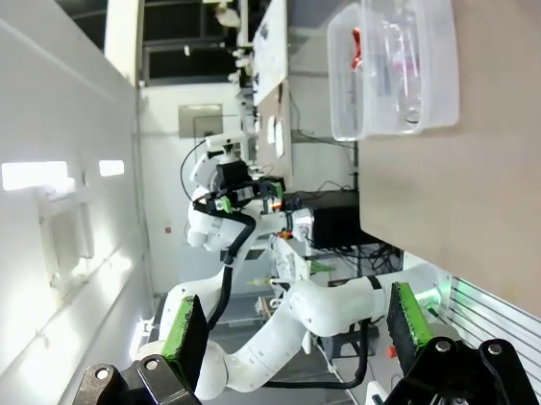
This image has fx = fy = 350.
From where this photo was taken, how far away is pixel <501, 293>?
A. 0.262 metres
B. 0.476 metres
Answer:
B.
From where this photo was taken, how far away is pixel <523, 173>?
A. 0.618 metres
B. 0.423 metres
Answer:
B.
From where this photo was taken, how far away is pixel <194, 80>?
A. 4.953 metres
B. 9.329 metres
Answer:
A.
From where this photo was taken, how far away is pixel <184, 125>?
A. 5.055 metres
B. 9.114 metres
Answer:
A.
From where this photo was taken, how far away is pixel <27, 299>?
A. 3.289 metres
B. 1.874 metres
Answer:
B.
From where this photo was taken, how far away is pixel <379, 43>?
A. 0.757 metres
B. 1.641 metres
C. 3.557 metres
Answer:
A.
